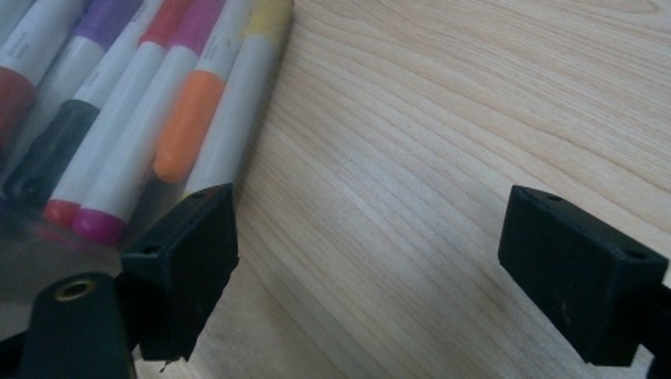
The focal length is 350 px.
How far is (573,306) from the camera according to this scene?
0.227ft

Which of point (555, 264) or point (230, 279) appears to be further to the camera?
point (230, 279)

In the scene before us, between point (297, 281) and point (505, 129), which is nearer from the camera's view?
point (297, 281)

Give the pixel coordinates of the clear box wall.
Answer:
(48,260)

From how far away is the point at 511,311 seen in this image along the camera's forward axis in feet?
0.336

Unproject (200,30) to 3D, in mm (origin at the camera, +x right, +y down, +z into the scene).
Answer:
(-63, -74, 159)

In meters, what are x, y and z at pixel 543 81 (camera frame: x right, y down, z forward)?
(0.089, -0.046, 0.147)

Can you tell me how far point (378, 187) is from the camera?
0.423ft

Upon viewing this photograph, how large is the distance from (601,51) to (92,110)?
0.220 meters

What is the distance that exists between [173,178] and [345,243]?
0.066 meters

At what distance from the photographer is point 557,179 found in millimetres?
123

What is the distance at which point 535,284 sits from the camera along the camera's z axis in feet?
0.262

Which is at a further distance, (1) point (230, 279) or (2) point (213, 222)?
(1) point (230, 279)

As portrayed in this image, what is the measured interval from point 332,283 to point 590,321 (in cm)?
6.9

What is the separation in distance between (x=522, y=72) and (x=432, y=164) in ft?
0.213

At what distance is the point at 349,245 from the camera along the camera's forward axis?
0.119 m

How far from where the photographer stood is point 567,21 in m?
0.165

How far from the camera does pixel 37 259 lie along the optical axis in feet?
0.371
